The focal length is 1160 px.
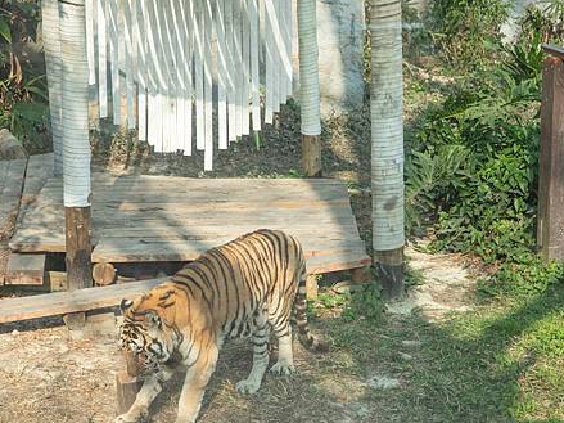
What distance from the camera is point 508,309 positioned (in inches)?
279

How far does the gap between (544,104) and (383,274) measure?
1.56 meters

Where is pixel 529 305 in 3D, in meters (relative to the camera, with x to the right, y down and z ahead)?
(1.50, 0.57, 7.09)

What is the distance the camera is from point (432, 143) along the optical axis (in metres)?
8.37

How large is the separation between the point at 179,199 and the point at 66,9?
6.76 ft

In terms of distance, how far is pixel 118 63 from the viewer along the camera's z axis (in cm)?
730

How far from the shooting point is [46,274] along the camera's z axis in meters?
7.07

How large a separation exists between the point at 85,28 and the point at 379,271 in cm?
229

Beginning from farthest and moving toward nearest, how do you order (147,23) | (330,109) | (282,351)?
(330,109), (147,23), (282,351)

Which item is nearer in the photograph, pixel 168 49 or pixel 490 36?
pixel 168 49

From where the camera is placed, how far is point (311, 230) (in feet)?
24.8

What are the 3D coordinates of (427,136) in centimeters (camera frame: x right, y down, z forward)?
(105, -54, 842)

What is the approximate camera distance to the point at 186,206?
314 inches

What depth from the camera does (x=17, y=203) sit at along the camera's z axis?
8129 mm

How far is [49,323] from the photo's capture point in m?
6.85

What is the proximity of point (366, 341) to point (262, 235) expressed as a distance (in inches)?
36.8

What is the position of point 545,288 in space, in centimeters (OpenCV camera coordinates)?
(164, 48, 731)

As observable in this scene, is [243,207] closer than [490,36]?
Yes

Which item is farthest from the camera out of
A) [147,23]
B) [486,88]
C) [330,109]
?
[330,109]

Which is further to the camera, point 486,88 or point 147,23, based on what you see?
point 486,88

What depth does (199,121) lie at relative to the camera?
7.65m

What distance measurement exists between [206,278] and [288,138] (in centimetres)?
520

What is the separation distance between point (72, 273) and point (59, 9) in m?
1.53
